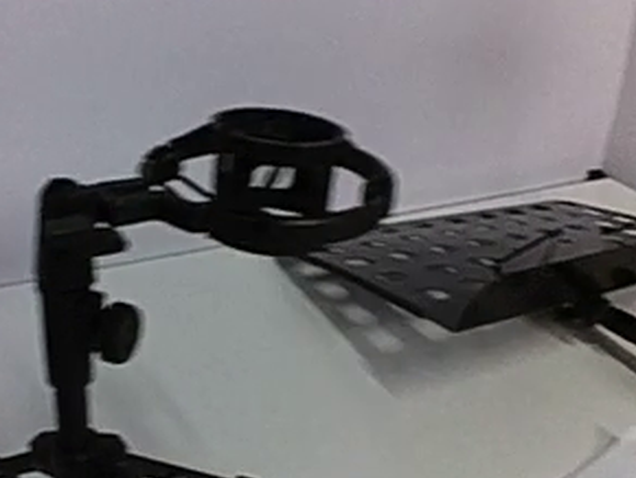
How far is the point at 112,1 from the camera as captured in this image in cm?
54.3

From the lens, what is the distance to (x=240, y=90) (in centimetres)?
64.0

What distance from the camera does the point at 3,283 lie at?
0.587m

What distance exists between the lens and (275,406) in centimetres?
47.0

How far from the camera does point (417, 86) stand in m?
0.751

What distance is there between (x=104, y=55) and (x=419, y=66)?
0.329m

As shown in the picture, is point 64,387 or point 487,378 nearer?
point 64,387

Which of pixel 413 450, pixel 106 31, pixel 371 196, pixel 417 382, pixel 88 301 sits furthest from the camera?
pixel 106 31

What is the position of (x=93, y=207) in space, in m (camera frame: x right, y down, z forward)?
(-0.075, -0.011, 0.242)

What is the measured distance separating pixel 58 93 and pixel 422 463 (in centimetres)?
38.1

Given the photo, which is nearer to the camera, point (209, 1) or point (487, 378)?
point (487, 378)

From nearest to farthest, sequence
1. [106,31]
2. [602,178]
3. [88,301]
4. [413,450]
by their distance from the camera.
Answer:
[88,301] → [413,450] → [106,31] → [602,178]

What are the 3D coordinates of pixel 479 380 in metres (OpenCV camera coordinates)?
(0.116, 0.100, 0.522)

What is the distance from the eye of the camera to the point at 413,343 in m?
0.553

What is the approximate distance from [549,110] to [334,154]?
696 mm

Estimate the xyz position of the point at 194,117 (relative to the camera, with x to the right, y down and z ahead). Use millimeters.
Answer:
(-105, -104, 625)

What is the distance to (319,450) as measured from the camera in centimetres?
43.6

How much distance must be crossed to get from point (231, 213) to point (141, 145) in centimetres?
37.3

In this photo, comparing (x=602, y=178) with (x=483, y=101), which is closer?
(x=483, y=101)

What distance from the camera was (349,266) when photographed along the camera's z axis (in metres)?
0.576

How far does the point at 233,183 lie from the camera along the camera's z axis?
26.5 centimetres

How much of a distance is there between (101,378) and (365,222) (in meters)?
0.265

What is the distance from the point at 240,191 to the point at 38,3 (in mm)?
343
